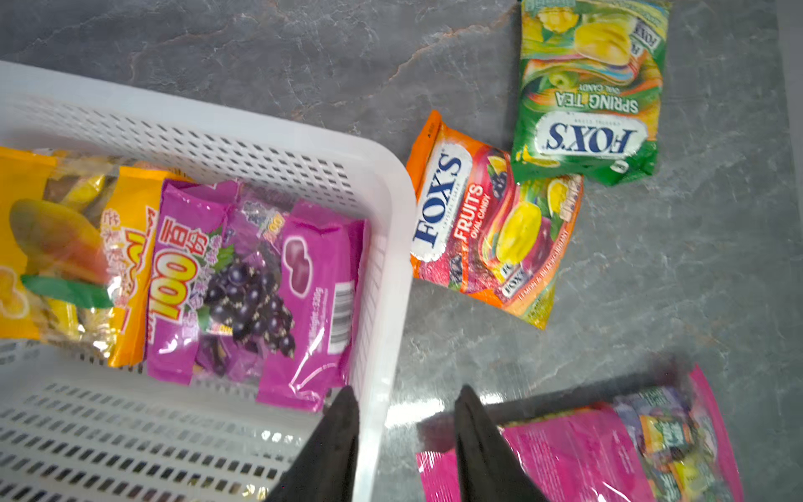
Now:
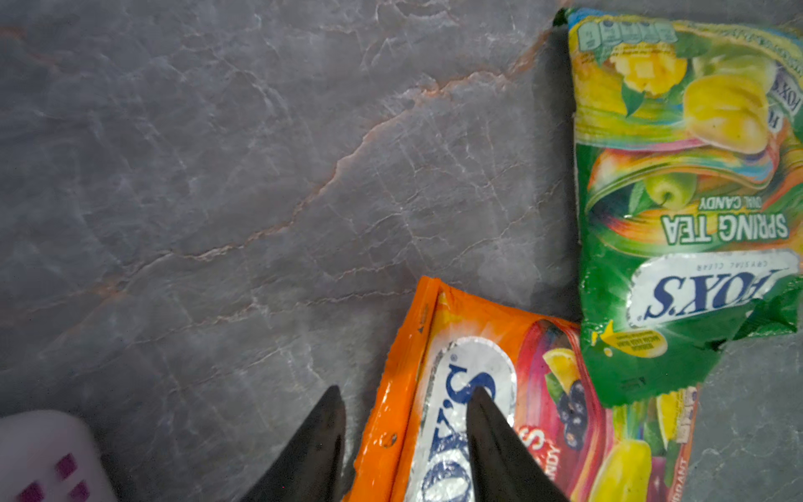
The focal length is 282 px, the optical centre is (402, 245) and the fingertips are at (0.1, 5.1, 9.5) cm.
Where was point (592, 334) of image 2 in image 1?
[517, 154]
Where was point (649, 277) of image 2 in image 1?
[546, 122]
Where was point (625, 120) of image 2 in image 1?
[541, 44]
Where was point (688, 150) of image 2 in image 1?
[574, 59]
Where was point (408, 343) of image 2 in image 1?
[422, 140]
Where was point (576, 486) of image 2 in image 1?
[496, 217]
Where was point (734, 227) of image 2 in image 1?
[598, 101]
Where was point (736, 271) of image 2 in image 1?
[600, 126]
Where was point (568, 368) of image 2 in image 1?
[500, 165]
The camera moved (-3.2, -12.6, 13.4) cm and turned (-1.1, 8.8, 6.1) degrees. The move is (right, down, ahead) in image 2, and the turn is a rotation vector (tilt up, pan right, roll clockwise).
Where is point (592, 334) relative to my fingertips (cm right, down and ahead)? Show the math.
Same point in image 1: (517, 154)
Lens distortion: small, but non-square pixels can throw off triangulation
Estimated depth ≈ 12.7 cm
Right of the camera ≈ 8.6 cm
Down from the camera ≈ 3.8 cm
Offset = (right, down, depth) − fingertips = (8.6, 3.8, 12.7) − (0.1, 5.1, 9.5) = (8.5, -1.3, 3.2) cm
If I closed now, would that point be between the fingertips? no
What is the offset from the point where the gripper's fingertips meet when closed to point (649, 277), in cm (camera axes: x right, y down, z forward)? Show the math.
Same point in image 1: (546, 122)
Lens distortion: small, but non-square pixels can throw off triangulation
Estimated depth ≈ 12.3 cm
Right of the camera = (x − centre x) × depth ÷ focal length = (649 − 402) × 12.3 ÷ 282 = 10.8 cm
Down from the camera = (y − centre y) × depth ÷ focal length = (277 − 245) × 12.3 ÷ 282 = 1.4 cm
Offset = (right, down, depth) − fingertips = (10.8, 1.4, 12.3) − (0.1, 5.1, 9.5) = (10.7, -3.7, 2.8) cm
If I closed now, would that point be between the fingertips? no
